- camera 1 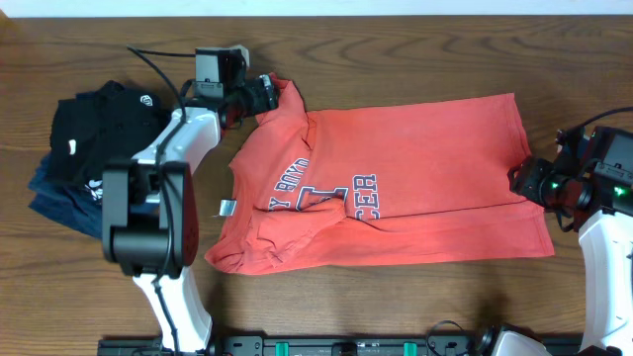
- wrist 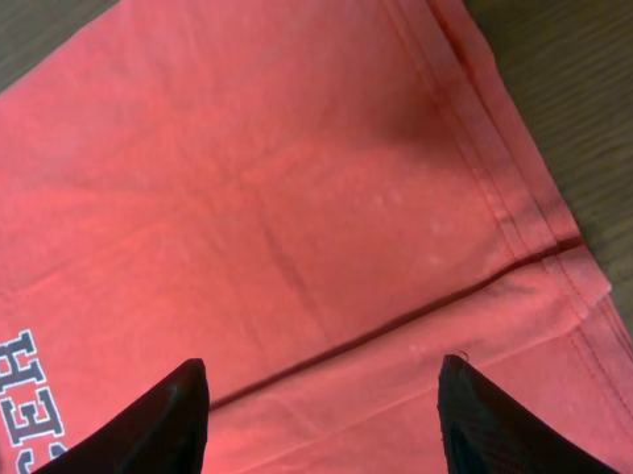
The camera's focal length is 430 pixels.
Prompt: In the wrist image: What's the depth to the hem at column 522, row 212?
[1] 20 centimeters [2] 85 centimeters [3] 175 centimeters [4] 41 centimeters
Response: [1] 20 centimeters

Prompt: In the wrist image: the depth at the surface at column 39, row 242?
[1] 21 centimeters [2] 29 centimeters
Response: [2] 29 centimeters

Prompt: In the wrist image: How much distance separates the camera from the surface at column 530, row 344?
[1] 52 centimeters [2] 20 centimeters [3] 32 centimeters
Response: [2] 20 centimeters

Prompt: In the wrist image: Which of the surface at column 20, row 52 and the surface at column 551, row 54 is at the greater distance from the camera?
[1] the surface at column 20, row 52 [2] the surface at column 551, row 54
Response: [1] the surface at column 20, row 52

